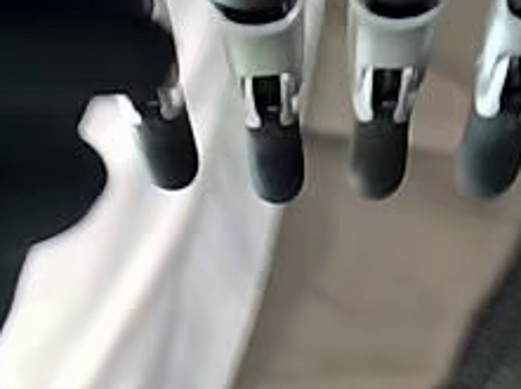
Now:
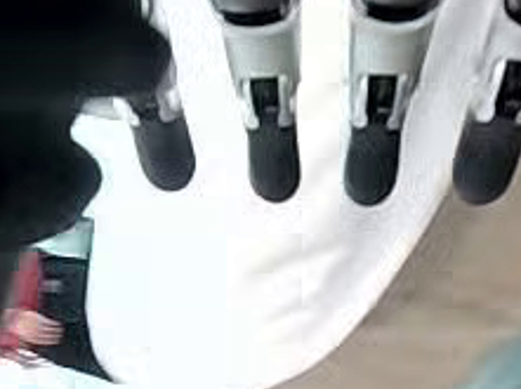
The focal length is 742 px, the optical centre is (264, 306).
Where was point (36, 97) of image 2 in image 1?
on the gripper
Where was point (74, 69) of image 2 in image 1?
on the gripper
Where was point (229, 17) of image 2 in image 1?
on the gripper
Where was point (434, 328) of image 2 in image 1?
out of view
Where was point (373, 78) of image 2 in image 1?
on the gripper
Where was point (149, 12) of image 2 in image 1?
on the gripper
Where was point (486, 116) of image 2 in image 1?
on the gripper
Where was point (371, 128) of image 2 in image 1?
on the gripper
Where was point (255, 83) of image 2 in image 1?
on the gripper
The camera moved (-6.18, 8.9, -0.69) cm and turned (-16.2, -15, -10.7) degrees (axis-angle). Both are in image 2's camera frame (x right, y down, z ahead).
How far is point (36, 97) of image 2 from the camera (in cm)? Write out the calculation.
Match in image 1: it moves with the camera, so can't triangulate
Depth ≈ 6.2 cm
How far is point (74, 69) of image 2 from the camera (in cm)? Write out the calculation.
Match in image 1: it moves with the camera, so can't triangulate
Depth ≈ 6.3 cm
